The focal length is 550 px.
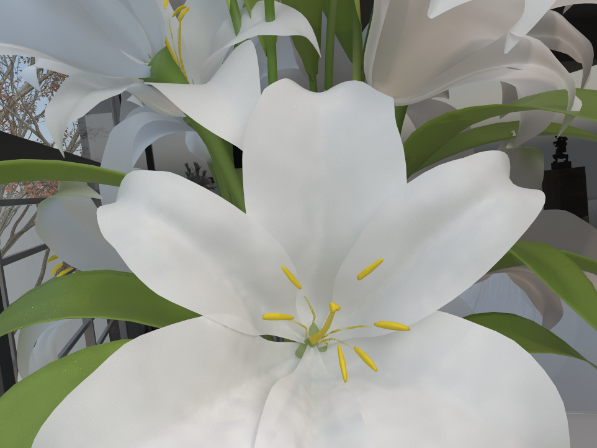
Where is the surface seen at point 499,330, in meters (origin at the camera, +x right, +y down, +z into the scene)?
(0.13, 0.07, 0.37)

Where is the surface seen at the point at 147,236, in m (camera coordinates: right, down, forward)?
(-0.06, 0.00, 0.21)

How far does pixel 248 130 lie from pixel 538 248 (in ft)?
0.56

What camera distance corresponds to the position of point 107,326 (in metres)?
3.64

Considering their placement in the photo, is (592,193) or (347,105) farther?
(592,193)

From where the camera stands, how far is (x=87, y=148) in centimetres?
412

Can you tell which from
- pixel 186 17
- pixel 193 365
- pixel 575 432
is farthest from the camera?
pixel 575 432

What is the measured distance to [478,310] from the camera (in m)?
2.39

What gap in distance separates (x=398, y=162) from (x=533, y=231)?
0.23 metres

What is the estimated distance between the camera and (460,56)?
257mm

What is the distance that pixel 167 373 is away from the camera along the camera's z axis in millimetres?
204

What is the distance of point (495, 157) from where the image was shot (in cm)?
23

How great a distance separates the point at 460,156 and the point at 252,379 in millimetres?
272

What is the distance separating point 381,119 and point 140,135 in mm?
253

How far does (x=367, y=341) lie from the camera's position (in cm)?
26

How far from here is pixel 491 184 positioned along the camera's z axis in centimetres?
22

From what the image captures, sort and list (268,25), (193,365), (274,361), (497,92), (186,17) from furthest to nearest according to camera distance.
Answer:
(497,92) > (186,17) > (268,25) > (274,361) > (193,365)

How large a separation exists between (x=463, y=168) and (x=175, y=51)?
197 millimetres

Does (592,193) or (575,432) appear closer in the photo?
(575,432)

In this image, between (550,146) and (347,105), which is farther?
(550,146)

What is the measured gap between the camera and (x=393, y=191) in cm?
24

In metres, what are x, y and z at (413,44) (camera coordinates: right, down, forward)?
(0.05, -0.08, 0.25)

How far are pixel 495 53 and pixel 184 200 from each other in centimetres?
16
